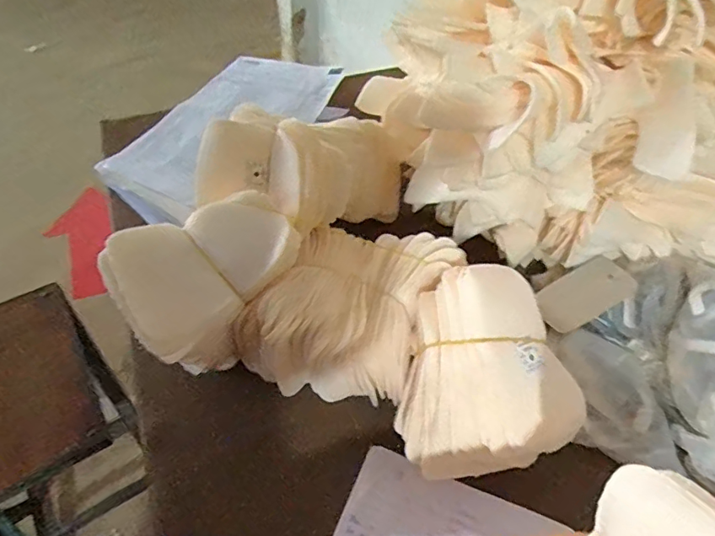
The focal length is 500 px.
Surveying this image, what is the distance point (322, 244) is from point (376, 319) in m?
0.087

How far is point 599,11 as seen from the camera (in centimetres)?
41.8

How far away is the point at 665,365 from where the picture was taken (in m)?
0.436

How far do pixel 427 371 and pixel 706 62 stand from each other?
350 millimetres

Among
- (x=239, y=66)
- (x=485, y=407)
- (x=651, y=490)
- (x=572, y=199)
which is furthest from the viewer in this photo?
(x=239, y=66)

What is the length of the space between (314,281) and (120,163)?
34.9 centimetres

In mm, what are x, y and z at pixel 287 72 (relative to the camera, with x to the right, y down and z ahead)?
(-97, -271, 689)

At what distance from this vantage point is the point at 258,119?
0.466 meters

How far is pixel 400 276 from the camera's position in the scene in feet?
1.389

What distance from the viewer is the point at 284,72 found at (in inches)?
27.16

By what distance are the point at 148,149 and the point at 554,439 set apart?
0.554m

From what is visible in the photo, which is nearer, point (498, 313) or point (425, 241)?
point (498, 313)

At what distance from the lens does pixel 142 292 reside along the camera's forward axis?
377 mm

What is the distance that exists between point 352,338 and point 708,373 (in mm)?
298

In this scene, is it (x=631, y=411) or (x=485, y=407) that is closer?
(x=485, y=407)

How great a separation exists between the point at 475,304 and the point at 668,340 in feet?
0.671

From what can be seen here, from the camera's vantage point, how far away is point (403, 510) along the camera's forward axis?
0.408 metres

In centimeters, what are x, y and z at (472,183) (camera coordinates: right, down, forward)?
(11.3, -8.3, 48.8)

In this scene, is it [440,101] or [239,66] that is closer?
[440,101]

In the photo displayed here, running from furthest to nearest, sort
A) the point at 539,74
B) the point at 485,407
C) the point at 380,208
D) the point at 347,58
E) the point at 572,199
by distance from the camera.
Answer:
1. the point at 347,58
2. the point at 380,208
3. the point at 572,199
4. the point at 539,74
5. the point at 485,407

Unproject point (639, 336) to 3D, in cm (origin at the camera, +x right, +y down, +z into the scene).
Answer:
(27.0, 6.6, 47.7)

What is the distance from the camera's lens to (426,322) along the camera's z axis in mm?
397

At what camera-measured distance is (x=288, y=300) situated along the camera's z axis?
15.64 inches
